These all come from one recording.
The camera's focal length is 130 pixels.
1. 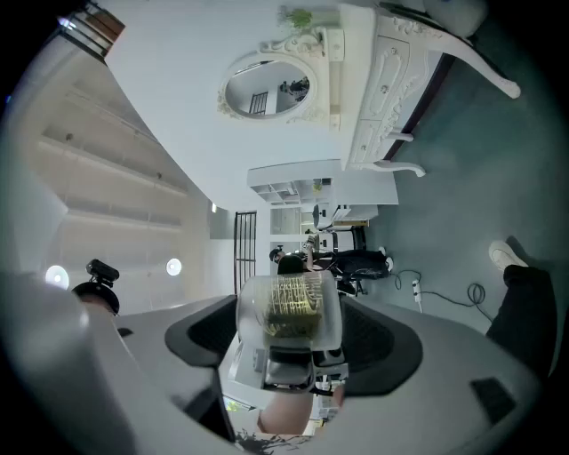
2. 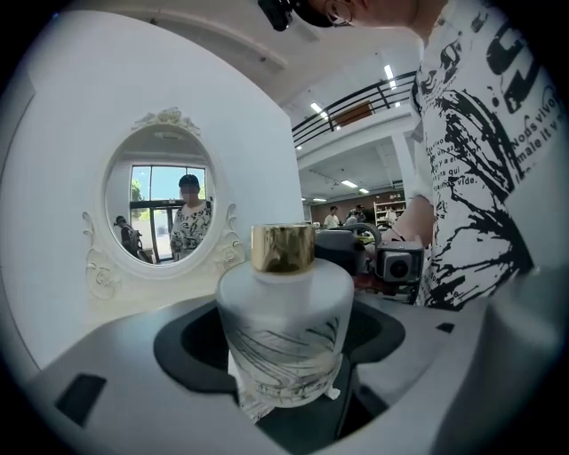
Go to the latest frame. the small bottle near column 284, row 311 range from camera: 7 cm
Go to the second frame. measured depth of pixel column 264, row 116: 82 cm
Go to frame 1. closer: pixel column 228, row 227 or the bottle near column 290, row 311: the bottle near column 290, row 311
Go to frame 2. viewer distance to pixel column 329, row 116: 256 cm
